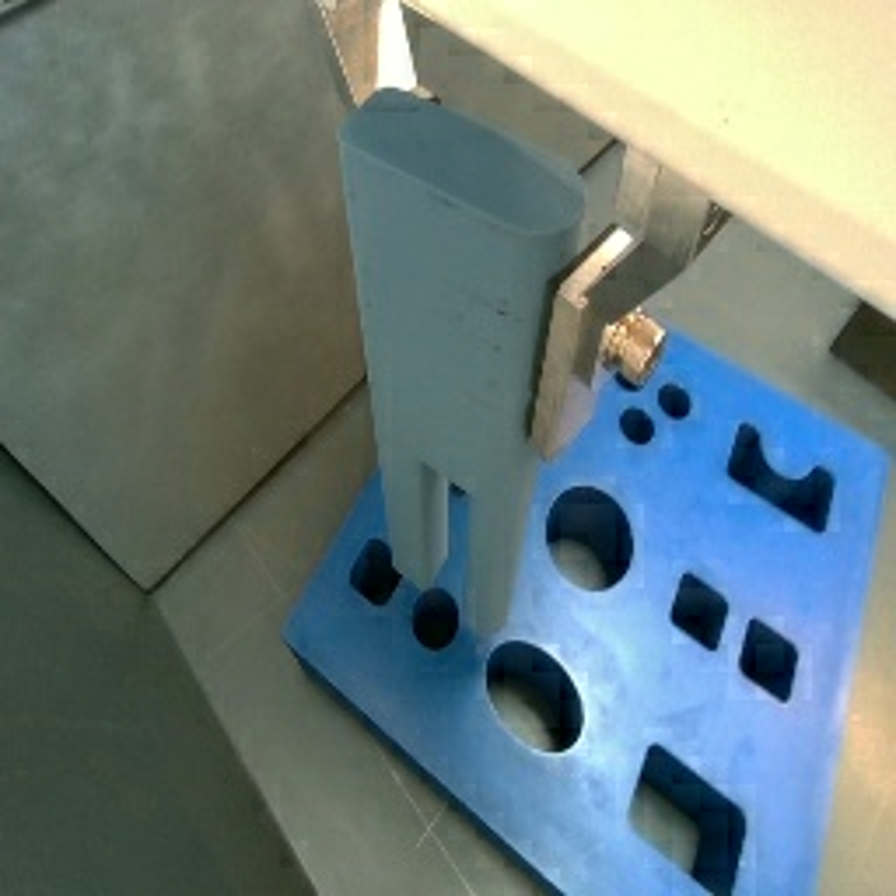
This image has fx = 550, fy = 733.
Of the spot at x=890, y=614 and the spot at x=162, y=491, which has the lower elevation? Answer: the spot at x=890, y=614
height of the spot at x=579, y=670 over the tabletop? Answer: 0.049 m
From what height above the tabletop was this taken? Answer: 0.298 m
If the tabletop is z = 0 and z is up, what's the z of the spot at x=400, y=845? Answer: 0.000 m
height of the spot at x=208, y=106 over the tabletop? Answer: 0.117 m
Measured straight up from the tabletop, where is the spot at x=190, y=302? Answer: 0.070 m
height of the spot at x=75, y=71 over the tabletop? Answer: 0.143 m
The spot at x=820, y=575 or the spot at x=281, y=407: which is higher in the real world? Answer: the spot at x=820, y=575
